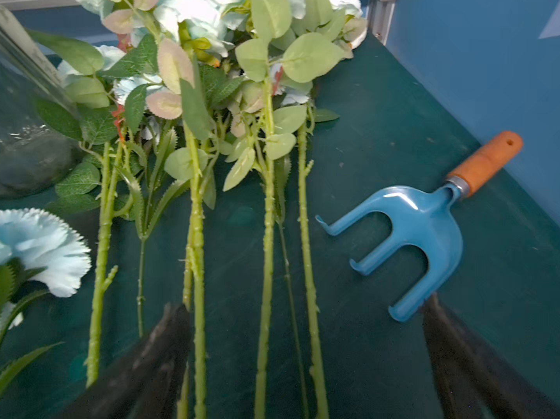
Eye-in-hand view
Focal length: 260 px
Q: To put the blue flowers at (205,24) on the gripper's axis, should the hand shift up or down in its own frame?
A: up
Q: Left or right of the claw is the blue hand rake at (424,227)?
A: right
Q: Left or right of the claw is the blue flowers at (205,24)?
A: left
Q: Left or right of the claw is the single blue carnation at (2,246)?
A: left
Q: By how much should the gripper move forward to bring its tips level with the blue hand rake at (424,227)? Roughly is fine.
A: 10 centimetres
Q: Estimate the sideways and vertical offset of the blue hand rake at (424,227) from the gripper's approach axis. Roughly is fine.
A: right: 9 centimetres, then down: 4 centimetres
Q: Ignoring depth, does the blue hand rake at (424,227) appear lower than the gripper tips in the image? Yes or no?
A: no
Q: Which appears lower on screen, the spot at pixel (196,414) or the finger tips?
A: the spot at pixel (196,414)
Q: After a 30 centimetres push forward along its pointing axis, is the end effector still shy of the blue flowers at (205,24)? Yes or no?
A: no
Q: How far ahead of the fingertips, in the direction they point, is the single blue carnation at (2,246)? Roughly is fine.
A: 4 centimetres
